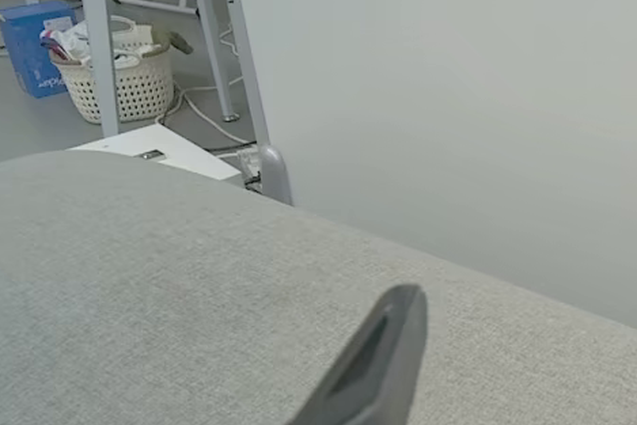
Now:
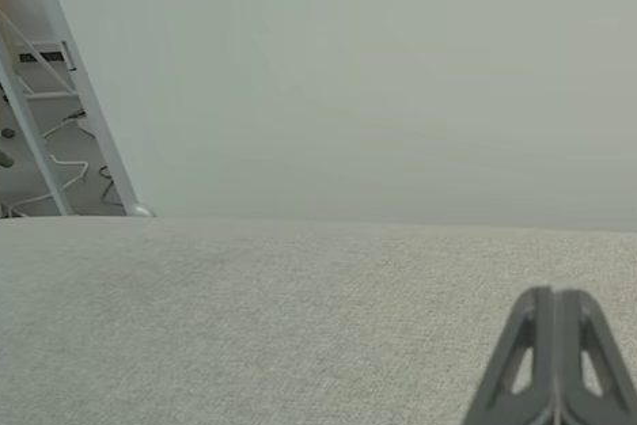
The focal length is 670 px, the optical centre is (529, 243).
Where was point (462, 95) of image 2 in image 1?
[607, 131]
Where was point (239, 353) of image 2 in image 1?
out of view
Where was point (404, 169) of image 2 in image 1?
[526, 189]
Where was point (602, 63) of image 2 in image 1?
out of view
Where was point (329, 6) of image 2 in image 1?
out of view
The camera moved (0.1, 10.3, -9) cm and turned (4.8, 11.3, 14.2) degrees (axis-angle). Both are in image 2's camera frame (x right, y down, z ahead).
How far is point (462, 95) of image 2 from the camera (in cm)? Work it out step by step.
In image 1: (607, 131)
Lens distortion: small
Without the rotation = (607, 131) rotated by (-4.8, -11.3, -14.2) degrees = (453, 188)
Shift in y = 188 − 95 = 93 px
Pixels from centre = 188 − 243 = -55 px
Depth = (focal length × move down − pixels from centre × move ahead) ÷ shift = (670 × 10.3 − (-55) × (-9)) ÷ 93 = (6901 − 495) ÷ 93 = 6406 ÷ 93 = 68.9 cm
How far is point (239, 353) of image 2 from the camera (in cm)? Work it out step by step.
In image 1: out of view, so can't triangulate
Depth ≈ 36.0 cm
